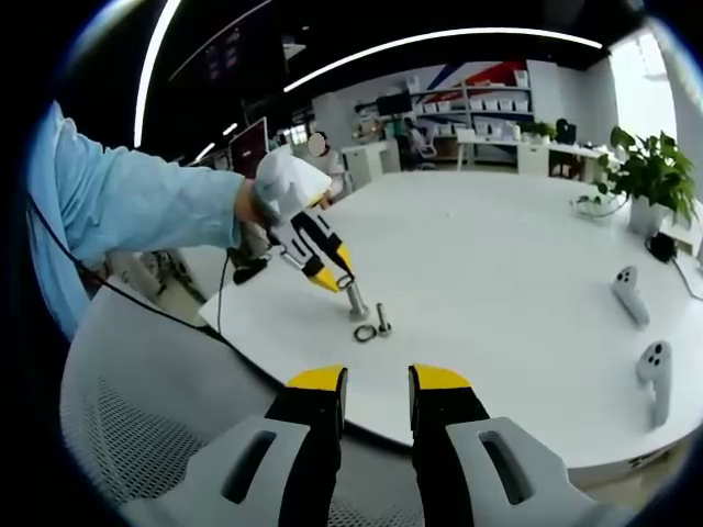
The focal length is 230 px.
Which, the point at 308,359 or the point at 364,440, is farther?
the point at 308,359

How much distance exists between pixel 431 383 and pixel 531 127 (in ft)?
12.063

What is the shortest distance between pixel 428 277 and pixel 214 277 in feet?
7.342

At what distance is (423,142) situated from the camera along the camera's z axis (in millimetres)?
4041

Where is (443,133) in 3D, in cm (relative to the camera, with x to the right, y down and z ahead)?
(174.8, -305.2, 462.6)

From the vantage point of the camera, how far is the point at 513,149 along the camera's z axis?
3.704 metres

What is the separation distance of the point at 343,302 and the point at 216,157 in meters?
5.828

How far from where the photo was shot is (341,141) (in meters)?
5.183

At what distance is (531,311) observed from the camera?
0.974ft

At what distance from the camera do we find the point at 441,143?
4.746 meters

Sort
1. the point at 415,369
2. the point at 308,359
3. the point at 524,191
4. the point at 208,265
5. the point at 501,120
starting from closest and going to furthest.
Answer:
the point at 415,369, the point at 308,359, the point at 524,191, the point at 208,265, the point at 501,120

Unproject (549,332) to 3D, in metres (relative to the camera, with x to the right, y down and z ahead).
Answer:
(0.265, 0.099, 0.253)

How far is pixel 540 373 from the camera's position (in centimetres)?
21.0

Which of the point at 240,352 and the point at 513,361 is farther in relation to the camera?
the point at 240,352

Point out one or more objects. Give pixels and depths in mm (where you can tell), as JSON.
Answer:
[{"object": "blue sleeve", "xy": [132, 203]}, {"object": "mesh chair", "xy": [143, 439]}, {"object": "washer", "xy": [365, 333], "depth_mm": 349}]

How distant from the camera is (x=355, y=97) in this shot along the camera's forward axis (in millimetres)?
4562

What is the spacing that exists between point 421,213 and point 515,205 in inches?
12.54

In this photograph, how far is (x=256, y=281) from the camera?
558mm
